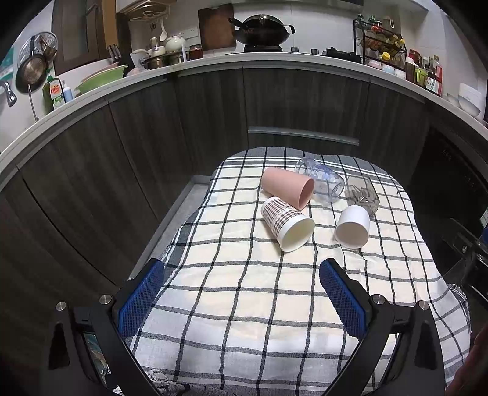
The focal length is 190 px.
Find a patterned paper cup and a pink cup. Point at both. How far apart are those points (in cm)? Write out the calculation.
Patterned paper cup: pixel (292, 227), depth ≈ 28.8 cm
Pink cup: pixel (293, 187), depth ≈ 36.3 cm
Gap in the image plane ≈ 7.5 cm
Depth gap = 36.3 − 28.8 = 7.5 cm
Total distance = √(gap in the image plane² + depth gap²) = √(7.5² + 7.5²) = 10.6 cm
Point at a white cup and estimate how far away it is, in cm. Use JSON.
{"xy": [353, 224], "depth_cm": 28.3}
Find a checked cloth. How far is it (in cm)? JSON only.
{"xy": [243, 316], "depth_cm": 24.4}
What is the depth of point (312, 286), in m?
0.270
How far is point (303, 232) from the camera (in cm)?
31.5
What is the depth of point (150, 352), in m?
0.188
